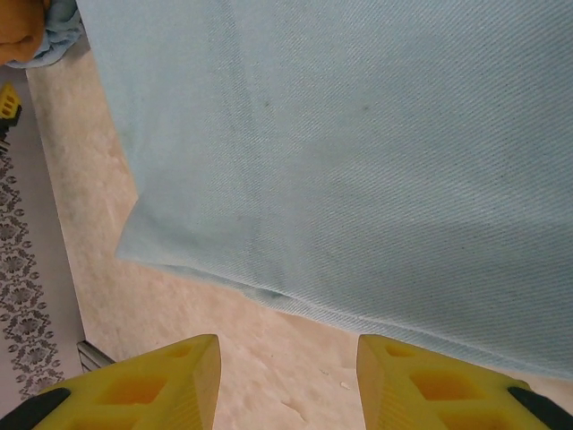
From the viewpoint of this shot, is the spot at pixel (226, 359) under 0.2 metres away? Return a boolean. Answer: False
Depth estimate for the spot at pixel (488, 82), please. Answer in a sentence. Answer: The spot at pixel (488, 82) sits about 0.114 metres away.
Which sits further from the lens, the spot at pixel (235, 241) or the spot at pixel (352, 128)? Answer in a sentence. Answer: The spot at pixel (235, 241), it's more distant.
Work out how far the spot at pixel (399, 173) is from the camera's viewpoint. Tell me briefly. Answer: Roughly 0.141 metres.
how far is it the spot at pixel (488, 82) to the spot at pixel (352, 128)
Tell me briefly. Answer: Roughly 0.055 metres in a straight line.
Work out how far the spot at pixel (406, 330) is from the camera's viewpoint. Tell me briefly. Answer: Looks like 0.146 metres.
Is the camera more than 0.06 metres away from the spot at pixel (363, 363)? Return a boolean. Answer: True
